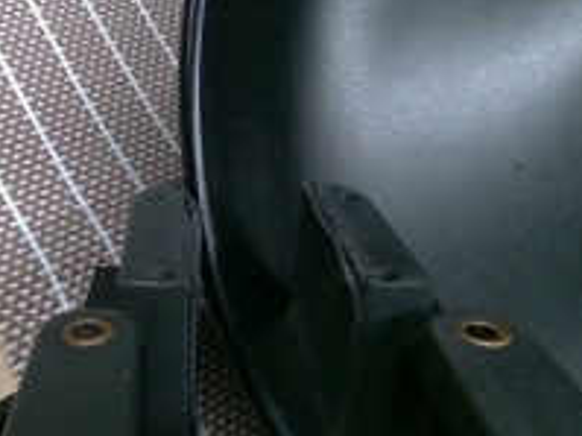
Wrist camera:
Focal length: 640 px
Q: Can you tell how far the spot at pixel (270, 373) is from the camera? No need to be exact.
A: 4 in
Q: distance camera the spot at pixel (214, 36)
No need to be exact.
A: 4 in
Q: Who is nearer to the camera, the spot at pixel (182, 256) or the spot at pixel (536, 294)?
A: The spot at pixel (182, 256)
